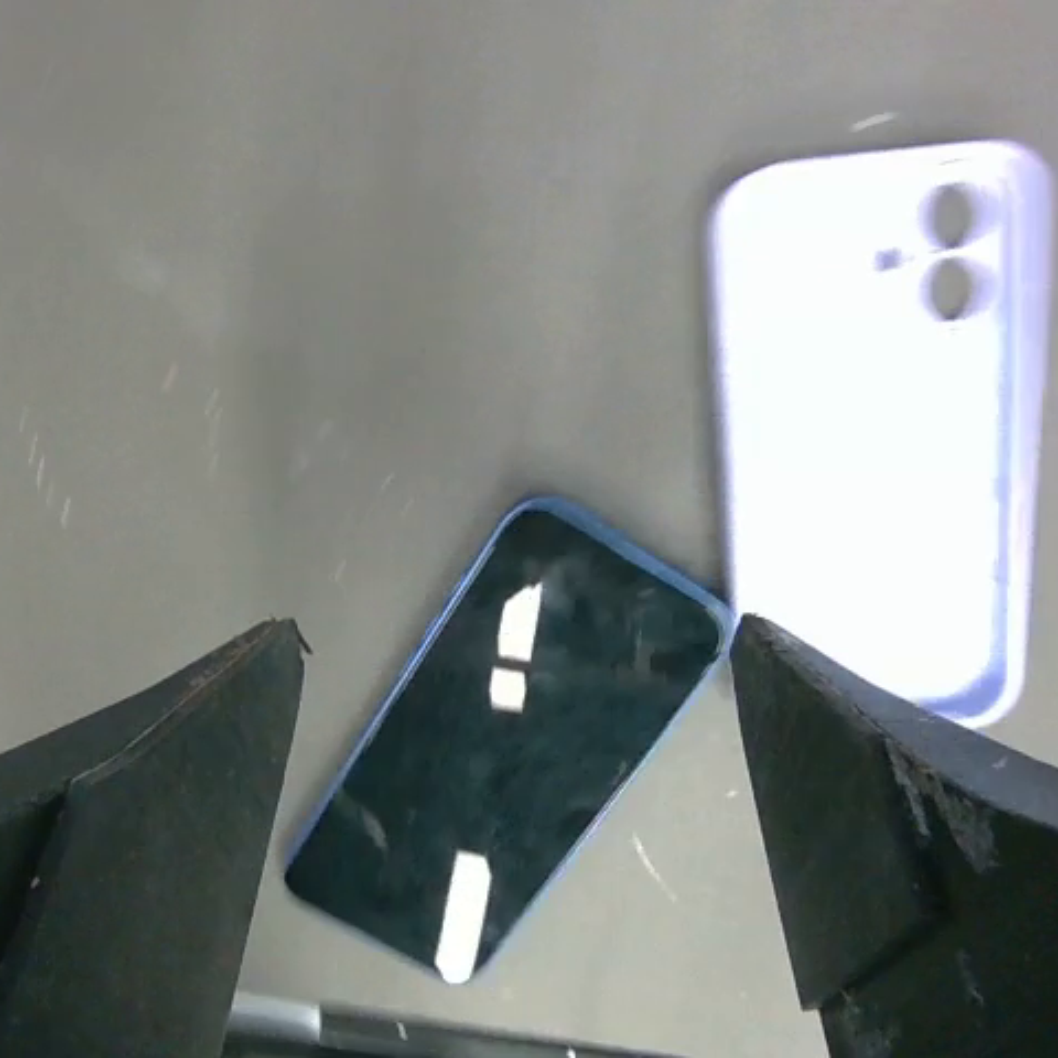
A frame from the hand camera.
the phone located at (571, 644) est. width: 7.1 centimetres.
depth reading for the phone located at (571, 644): 24.0 centimetres.
